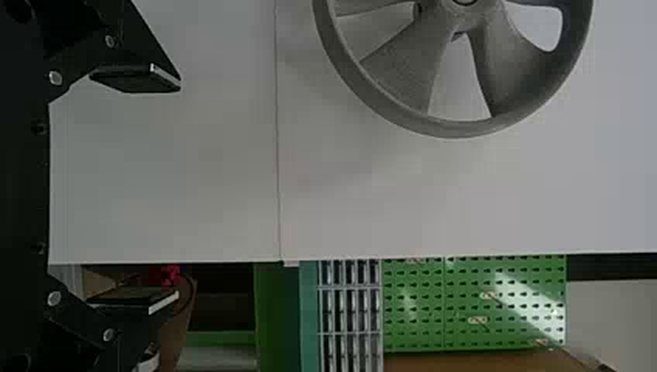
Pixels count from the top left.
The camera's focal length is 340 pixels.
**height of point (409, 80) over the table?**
10.1 cm

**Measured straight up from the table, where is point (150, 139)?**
0.0 cm

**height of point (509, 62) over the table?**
8.0 cm

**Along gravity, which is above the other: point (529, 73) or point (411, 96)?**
Point (411, 96)

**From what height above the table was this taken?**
43.5 cm

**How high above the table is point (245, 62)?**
0.0 cm

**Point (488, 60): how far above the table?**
8.6 cm

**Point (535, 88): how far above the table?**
8.4 cm

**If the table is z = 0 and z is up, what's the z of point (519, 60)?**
7.8 cm

